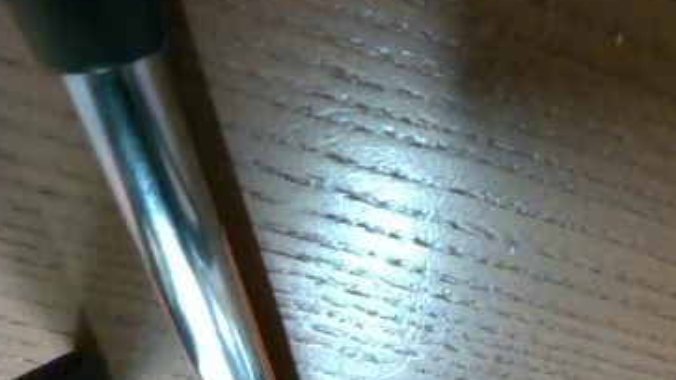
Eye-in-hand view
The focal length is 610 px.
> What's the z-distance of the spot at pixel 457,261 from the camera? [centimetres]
approx. 8.2 centimetres
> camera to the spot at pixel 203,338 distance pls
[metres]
approx. 0.078 metres
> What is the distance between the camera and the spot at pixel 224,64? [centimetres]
approx. 6.8 centimetres
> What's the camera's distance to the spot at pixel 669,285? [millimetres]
approx. 82 millimetres
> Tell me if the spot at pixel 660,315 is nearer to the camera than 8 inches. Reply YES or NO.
YES
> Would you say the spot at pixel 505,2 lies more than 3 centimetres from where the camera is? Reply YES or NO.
YES
